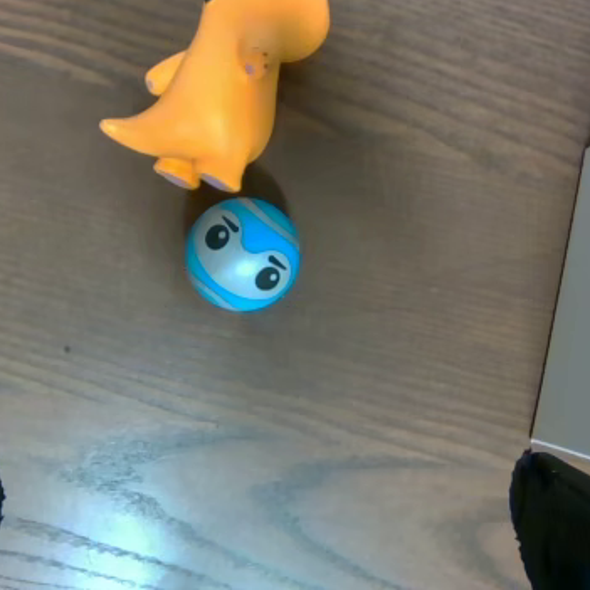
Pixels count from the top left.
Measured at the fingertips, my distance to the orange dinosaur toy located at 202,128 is 20.2 cm.
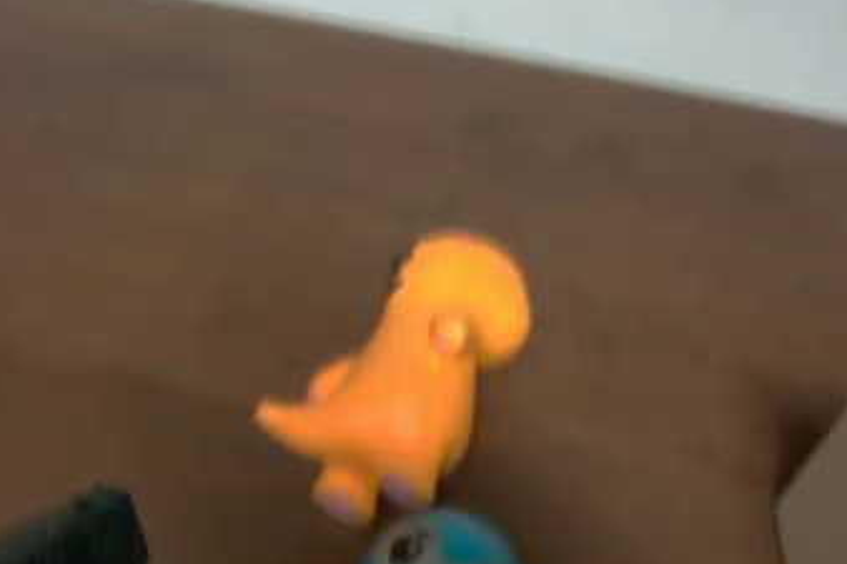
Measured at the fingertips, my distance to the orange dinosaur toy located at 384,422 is 22.2 cm.
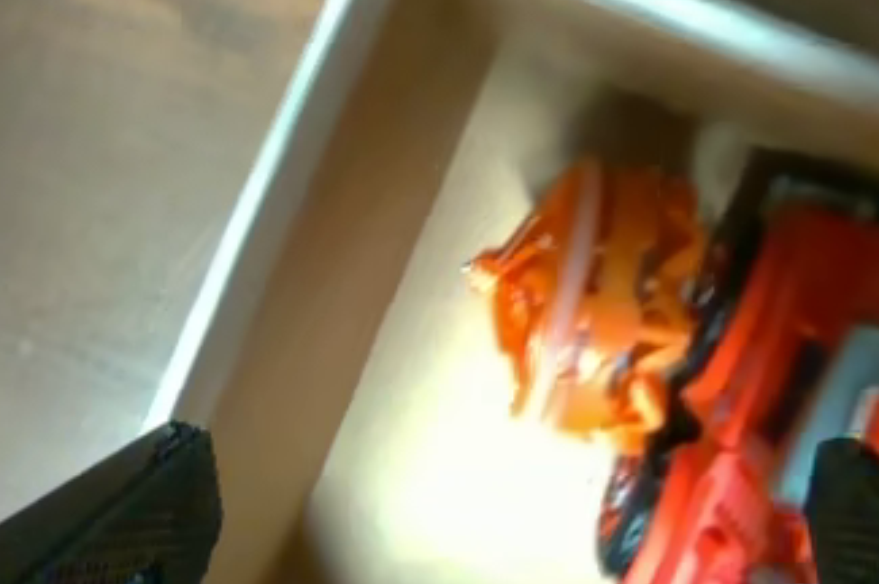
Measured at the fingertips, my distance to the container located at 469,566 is 11.1 cm.
